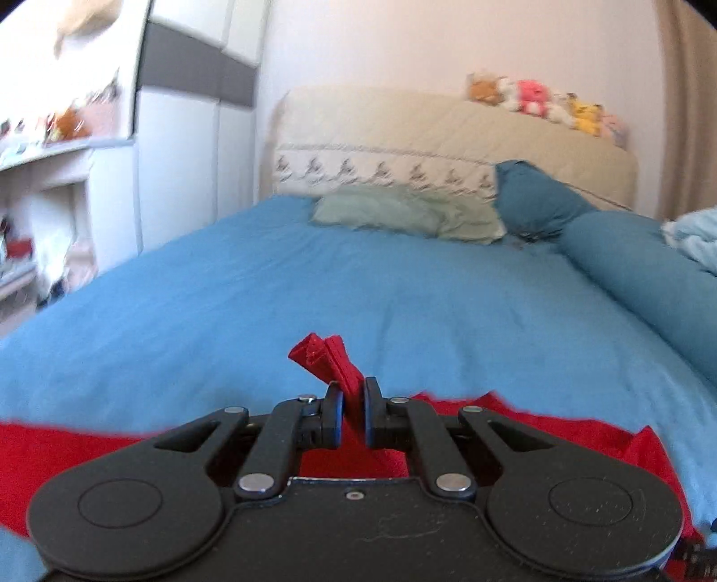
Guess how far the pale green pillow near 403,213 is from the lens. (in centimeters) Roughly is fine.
Somewhere near 103 centimeters.
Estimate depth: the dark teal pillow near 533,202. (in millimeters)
About 1115 millimeters from the camera.
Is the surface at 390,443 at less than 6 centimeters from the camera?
no
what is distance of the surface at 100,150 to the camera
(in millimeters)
The depth is 557 millimeters.
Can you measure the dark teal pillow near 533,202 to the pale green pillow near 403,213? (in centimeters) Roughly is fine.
Close to 56 centimeters.
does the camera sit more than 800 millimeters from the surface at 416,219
yes
